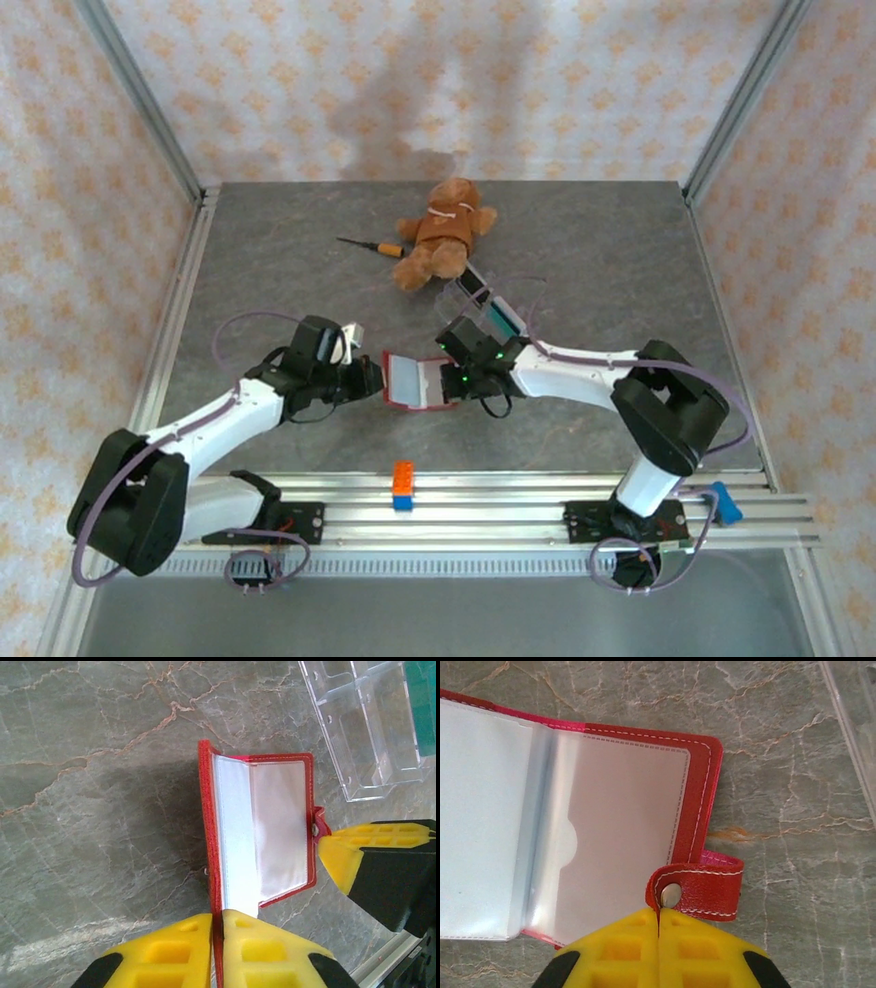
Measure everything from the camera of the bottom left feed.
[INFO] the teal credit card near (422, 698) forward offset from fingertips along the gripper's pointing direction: 6.5in
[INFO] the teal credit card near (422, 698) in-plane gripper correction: right by 6.3in, up by 2.8in
